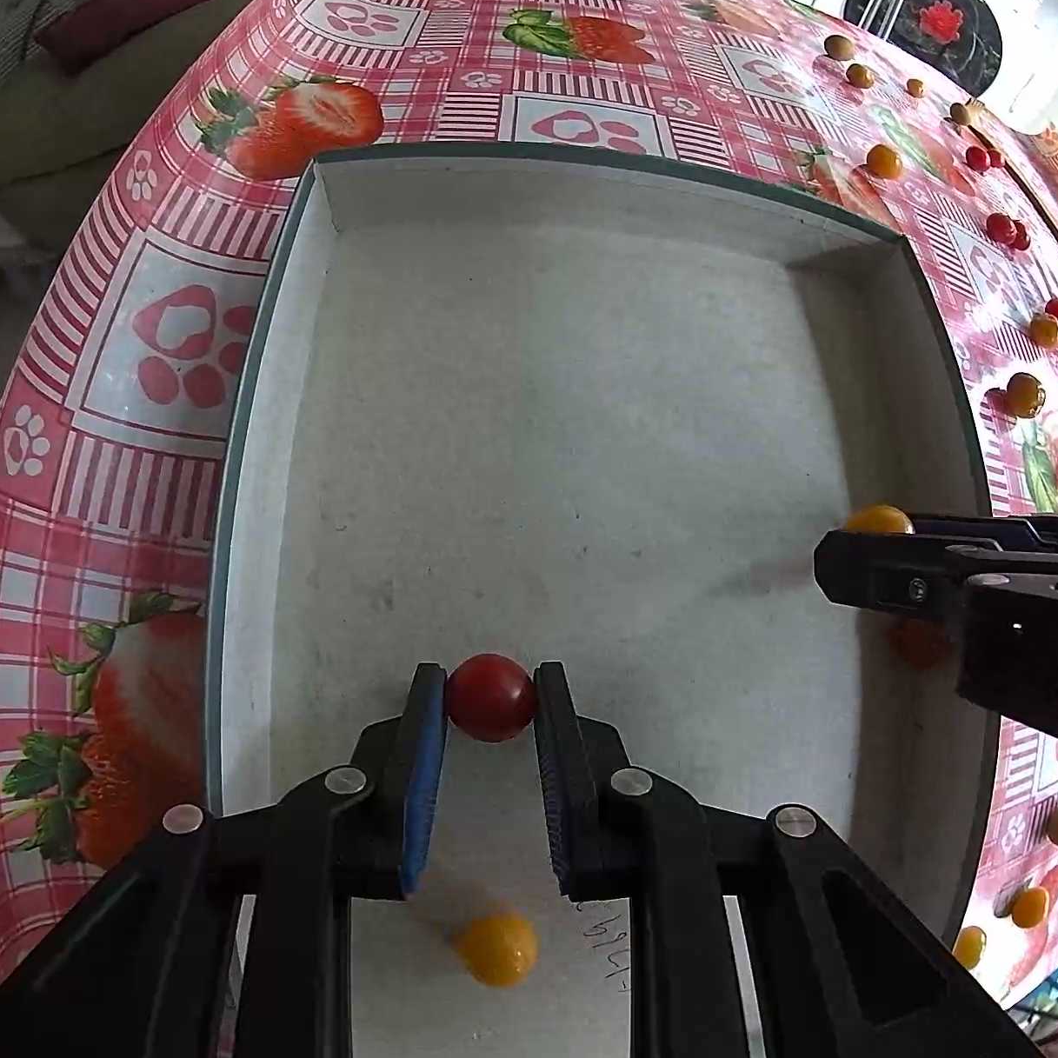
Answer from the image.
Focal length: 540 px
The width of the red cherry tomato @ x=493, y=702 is 0.8 inches.
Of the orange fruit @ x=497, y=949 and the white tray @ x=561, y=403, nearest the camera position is the orange fruit.
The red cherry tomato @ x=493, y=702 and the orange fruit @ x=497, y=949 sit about 2.6 inches from each other.
